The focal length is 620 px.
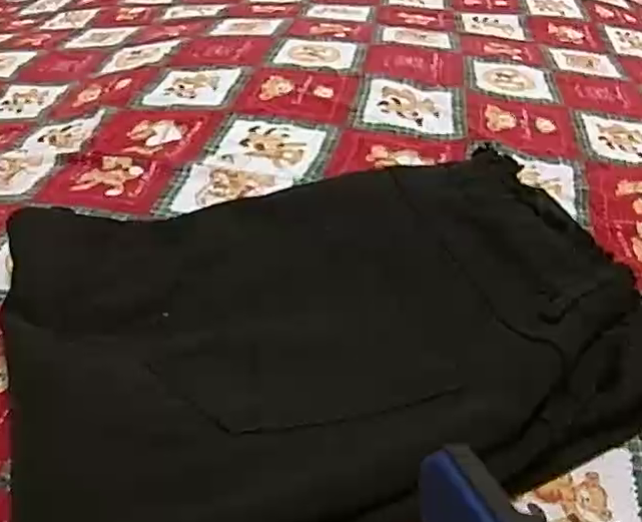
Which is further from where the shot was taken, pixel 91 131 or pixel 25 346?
pixel 91 131

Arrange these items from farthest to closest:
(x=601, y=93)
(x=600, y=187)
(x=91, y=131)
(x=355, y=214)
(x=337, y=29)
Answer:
(x=337, y=29), (x=601, y=93), (x=91, y=131), (x=600, y=187), (x=355, y=214)

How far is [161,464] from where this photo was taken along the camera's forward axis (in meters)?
0.20

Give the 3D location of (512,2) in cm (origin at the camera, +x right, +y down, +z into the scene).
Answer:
(28.7, -35.4, 78.3)

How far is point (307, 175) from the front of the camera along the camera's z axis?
0.43m

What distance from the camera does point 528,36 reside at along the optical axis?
2.259ft

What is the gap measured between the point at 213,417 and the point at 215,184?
0.23 metres

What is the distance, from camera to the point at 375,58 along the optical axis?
587 millimetres

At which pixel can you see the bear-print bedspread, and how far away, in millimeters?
(310, 62), 572 millimeters

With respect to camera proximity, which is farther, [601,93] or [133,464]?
[601,93]

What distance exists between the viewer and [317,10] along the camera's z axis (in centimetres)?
75.2

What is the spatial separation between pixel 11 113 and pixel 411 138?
0.39 meters

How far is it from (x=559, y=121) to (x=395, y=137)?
0.516ft

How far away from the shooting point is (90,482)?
0.20m

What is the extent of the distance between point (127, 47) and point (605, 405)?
0.62 meters

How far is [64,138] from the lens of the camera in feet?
1.60

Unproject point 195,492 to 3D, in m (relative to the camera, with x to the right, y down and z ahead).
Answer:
(-0.040, 0.078, 0.193)

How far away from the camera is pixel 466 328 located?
10.37 inches

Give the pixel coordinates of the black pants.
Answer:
(300, 373)
